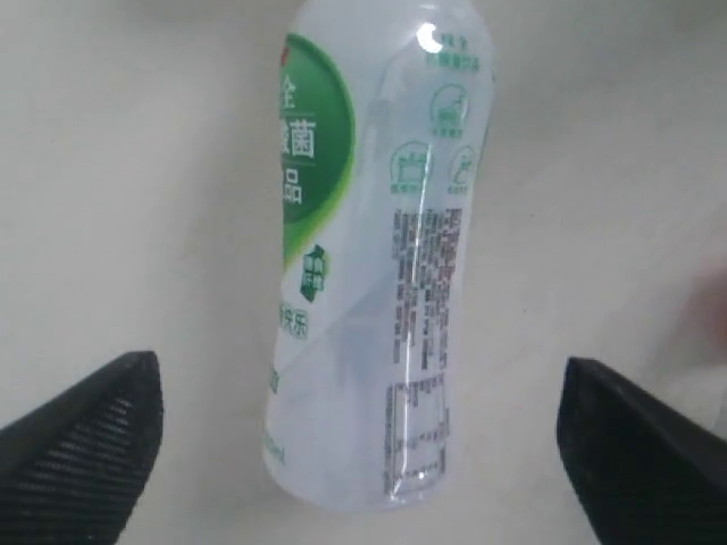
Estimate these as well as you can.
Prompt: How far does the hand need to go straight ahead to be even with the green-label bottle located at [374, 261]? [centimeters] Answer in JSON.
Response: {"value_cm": 3.6}

